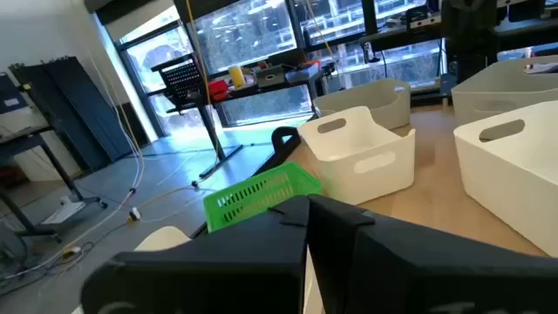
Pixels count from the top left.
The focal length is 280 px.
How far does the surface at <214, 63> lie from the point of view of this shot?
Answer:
The surface at <214, 63> sits about 279.7 cm away.
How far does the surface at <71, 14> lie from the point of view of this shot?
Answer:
The surface at <71, 14> sits about 304.4 cm away.
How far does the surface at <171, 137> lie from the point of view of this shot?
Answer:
The surface at <171, 137> sits about 371.8 cm away.
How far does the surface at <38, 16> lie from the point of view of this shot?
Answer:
The surface at <38, 16> sits about 285.5 cm away.
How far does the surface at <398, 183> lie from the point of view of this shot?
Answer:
The surface at <398, 183> sits about 41.6 cm away.
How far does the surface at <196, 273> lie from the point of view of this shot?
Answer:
The surface at <196, 273> sits about 3.4 cm away.
